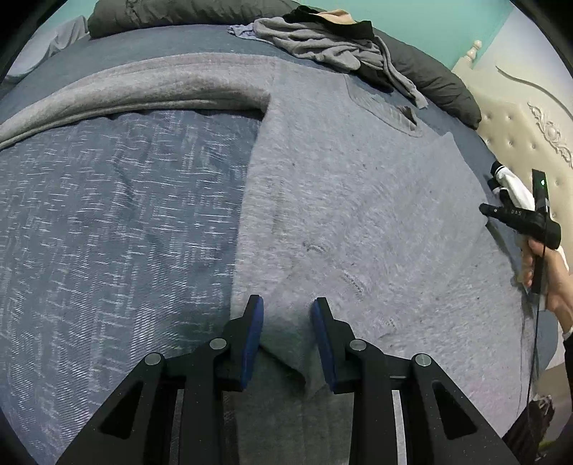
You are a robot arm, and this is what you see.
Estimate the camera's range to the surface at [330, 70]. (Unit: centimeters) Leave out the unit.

39.2

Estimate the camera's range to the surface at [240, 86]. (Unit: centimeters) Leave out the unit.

16.3

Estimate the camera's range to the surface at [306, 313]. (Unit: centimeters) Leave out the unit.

12.4

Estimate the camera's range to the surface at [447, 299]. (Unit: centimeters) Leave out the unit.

16.5

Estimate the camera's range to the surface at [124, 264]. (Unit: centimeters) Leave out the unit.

10.6

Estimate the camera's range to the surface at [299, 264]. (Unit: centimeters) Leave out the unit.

13.8

